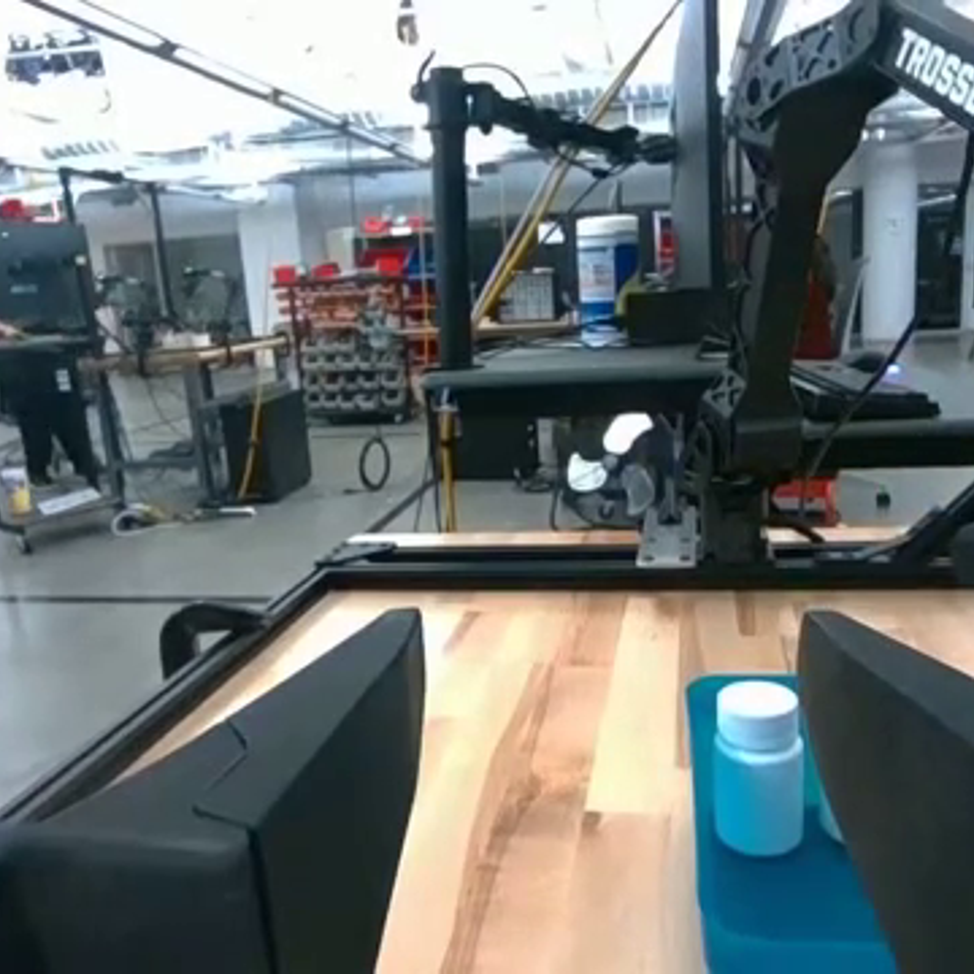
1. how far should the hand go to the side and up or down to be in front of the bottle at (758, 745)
Right 8.4 centimeters / down 17.2 centimeters.
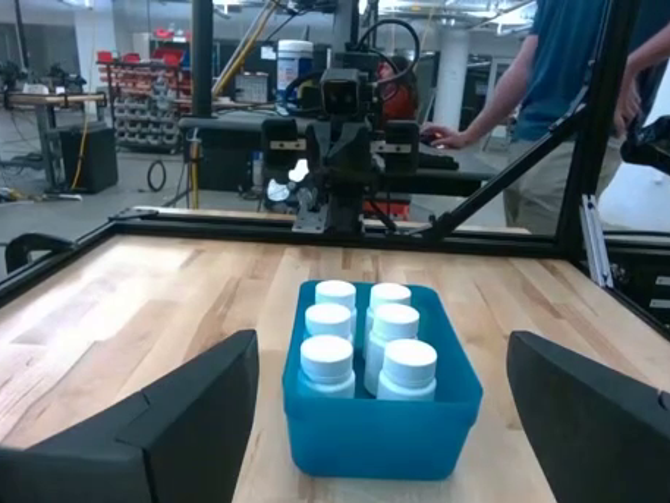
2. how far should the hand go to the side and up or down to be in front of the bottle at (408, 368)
Right 3.3 centimeters / down 11.5 centimeters.
